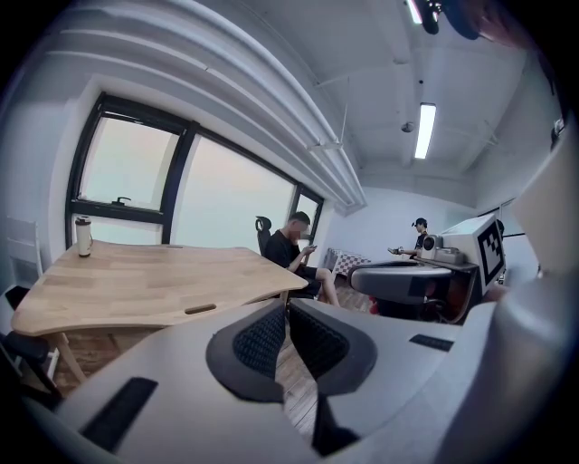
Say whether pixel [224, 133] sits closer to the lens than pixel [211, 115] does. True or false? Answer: false
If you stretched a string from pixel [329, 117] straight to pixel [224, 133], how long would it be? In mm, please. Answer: 1762 mm
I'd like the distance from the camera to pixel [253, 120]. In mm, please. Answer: 1042 mm
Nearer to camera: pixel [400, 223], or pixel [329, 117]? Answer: pixel [329, 117]
